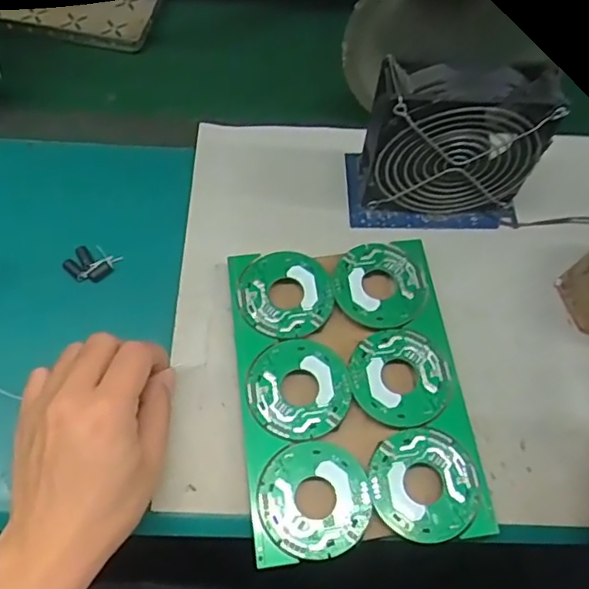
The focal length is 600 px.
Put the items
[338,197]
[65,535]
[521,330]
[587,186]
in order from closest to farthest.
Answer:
[65,535]
[521,330]
[338,197]
[587,186]

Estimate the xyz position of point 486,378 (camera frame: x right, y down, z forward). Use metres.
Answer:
(0.132, 0.058, 0.407)

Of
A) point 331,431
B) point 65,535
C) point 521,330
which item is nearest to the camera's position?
point 65,535

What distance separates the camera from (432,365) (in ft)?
1.349

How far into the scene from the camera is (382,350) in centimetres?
41.7

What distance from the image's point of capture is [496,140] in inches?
16.32

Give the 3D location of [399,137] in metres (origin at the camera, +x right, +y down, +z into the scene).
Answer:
(0.072, -0.107, 0.405)

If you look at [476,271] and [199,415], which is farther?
[476,271]

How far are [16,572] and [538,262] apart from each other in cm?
39.4

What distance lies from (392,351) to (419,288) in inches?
2.10

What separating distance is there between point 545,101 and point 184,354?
11.60 inches

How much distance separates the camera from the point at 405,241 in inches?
17.81

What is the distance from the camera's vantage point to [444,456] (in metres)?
0.386

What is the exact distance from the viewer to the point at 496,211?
47.6 cm

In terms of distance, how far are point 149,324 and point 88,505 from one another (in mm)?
142

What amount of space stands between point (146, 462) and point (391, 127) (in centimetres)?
26.3

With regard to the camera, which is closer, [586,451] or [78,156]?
[586,451]

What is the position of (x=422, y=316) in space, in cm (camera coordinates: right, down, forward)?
(9.2, 1.6, 42.7)

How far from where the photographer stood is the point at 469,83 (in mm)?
383

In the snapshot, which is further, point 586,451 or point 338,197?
point 338,197

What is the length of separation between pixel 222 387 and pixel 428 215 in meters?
0.213

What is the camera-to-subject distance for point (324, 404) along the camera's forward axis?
1.296 ft

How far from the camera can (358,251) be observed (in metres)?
0.449
